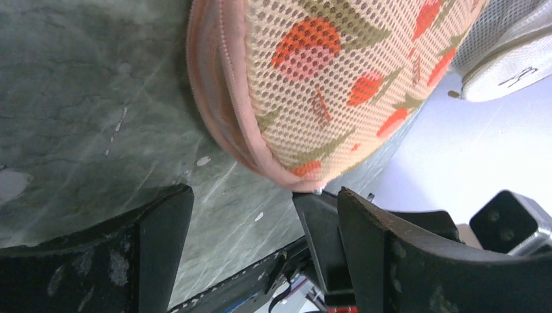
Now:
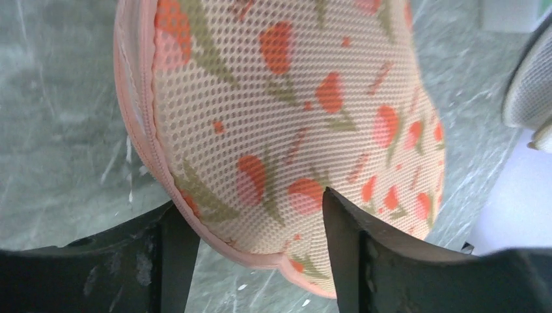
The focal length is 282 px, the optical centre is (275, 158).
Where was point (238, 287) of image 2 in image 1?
[198, 161]
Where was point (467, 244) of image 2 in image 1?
[370, 193]
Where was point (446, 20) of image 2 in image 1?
out of view
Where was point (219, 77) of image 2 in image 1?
out of view
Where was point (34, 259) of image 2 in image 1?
on the gripper
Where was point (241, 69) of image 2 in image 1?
out of view
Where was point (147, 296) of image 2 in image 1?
on the gripper
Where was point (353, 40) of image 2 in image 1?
out of view
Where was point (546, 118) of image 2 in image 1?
[479, 61]
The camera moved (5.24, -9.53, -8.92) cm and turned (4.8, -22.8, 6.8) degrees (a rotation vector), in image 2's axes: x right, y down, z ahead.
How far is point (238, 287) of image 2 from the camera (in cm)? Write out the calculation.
Same point in image 1: (198, 161)
Lens distortion: small
Without the rotation = (198, 161) rotated by (-4.8, 22.8, -6.8) degrees = (314, 187)
Shift in y = 187 - 287 = -100 px
Pixels from centre = 187 - 158 = 29 px
Depth = (focal length · move down - pixels from centre · move ahead) / shift = (282 · (-9.53) - 29 · (-8.92)) / (-100) = (-2687.46 - (-258.68)) / (-100) = -2428.78 / (-100) = 24.3 cm
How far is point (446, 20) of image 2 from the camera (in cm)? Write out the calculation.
Same point in image 1: out of view, so can't triangulate
Depth ≈ 24.2 cm
